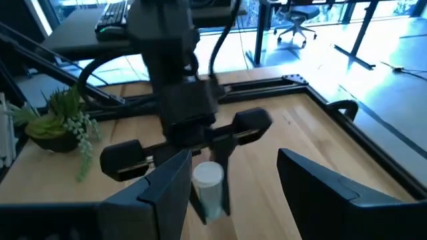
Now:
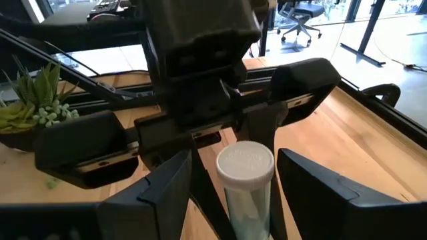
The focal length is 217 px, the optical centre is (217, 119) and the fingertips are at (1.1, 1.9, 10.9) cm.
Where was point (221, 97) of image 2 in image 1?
[199, 135]
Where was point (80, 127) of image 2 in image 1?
[122, 149]
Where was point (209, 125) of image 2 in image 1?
[194, 146]
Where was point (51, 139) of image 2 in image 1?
[107, 156]
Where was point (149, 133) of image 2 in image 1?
[159, 152]
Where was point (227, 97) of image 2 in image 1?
[202, 135]
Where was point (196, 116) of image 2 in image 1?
[186, 143]
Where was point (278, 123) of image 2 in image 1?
[236, 146]
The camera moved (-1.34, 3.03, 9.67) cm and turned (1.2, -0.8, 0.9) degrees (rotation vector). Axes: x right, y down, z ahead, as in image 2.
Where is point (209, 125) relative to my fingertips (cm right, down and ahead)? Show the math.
In image 1: (194, 146)
Lens distortion: small
Without the rotation = (194, 146) rotated by (-1.2, 0.8, -0.9) degrees = (197, 151)
Shift in y = 151 - 125 = 26 px
Pixels from centre = 151 - 119 = 32 px
Depth = (focal length * move down - pixels from centre * move ahead) / shift = (217 * 3.03 - 32 * 9.67) / 26 = (657.51 - 309.44) / 26 = 348.07 / 26 = 13.4 cm
Right of the camera = (x - centre x) * depth / focal length = (209 - 217) * 13.4 / 217 = -0.5 cm
Down from the camera = (y - centre y) * depth / focal length = (125 - 119) * 13.4 / 217 = 0.4 cm
Offset = (right, down, depth) - fingertips = (-0.5, 0.4, 13.4) - (1.1, 1.9, 10.9) = (-1.6, -1.5, 2.5) cm
If I closed now, would that point be between the fingertips? no
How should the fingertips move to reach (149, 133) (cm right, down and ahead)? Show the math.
In image 1: (159, 152)
Lens distortion: small
Without the rotation = (159, 152) rotated by (-1.2, 0.8, -0.9) degrees = (163, 157)
Shift in y = 157 - 133 = 24 px
Pixels from centre = 157 - 119 = 38 px
Depth = (focal length * move down - pixels from centre * move ahead) / shift = (217 * 3.03 - 38 * 9.67) / 24 = (657.51 - 367.46) / 24 = 290.05 / 24 = 12.1 cm
Right of the camera = (x - centre x) * depth / focal length = (149 - 217) * 12.1 / 217 = -3.8 cm
Down from the camera = (y - centre y) * depth / focal length = (133 - 119) * 12.1 / 217 = 0.8 cm
Offset = (right, down, depth) - fingertips = (-3.8, 0.8, 12.1) - (1.1, 1.9, 10.9) = (-4.9, -1.1, 1.2) cm
If I closed now, would that point be between the fingertips? maybe
